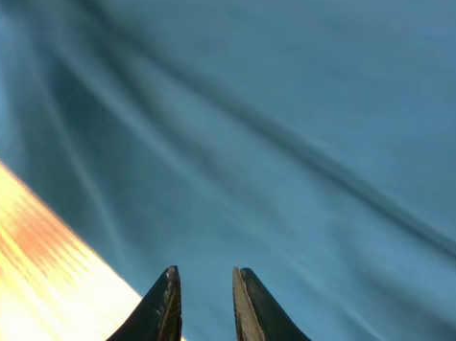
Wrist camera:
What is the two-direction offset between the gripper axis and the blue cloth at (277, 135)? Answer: Needs 3 centimeters to the right and 2 centimeters up to point at the blue cloth at (277, 135).
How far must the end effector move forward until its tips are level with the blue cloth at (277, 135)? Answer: It's 9 centimeters.
